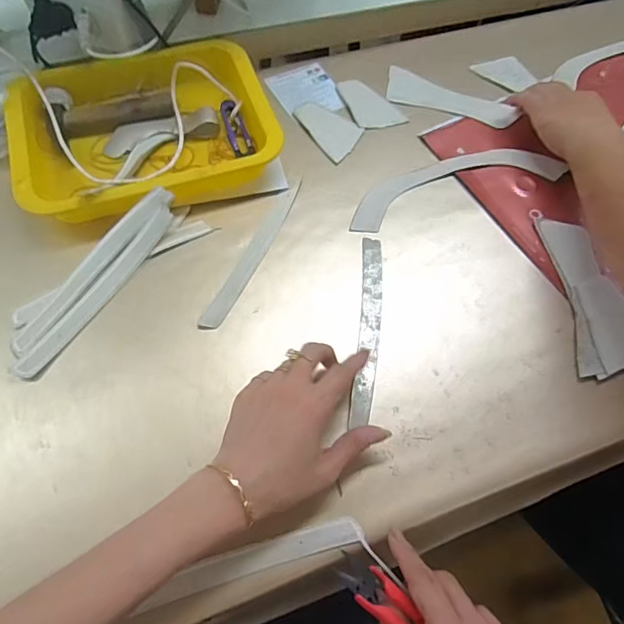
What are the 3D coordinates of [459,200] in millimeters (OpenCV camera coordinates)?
(154, -116, 493)

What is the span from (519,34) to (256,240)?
479 mm

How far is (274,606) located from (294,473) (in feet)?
0.36

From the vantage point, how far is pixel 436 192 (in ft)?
1.63

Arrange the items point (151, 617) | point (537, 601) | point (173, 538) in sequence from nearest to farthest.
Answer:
point (173, 538), point (151, 617), point (537, 601)

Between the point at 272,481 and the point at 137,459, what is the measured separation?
0.422 ft

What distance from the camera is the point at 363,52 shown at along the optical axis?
592mm

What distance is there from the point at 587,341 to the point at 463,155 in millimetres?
234

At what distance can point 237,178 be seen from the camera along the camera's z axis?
1.604ft

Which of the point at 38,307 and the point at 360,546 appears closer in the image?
the point at 360,546

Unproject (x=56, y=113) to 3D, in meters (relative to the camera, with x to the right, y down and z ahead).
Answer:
(-0.267, -0.208, 0.495)

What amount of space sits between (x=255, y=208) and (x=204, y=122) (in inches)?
4.67

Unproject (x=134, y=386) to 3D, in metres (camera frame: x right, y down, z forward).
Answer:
(-0.149, 0.063, 0.399)

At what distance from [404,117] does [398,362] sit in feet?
0.98

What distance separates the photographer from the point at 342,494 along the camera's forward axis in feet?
1.19

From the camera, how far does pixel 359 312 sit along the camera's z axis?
1.421 ft

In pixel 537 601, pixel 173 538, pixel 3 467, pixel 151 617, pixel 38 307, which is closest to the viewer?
pixel 173 538

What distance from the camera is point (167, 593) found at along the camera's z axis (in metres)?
0.33

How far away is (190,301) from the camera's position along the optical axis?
0.43 metres

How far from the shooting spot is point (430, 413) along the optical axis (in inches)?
15.47

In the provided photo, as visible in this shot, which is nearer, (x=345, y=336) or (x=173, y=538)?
(x=173, y=538)

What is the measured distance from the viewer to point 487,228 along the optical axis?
0.48 meters

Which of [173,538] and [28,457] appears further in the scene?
[28,457]
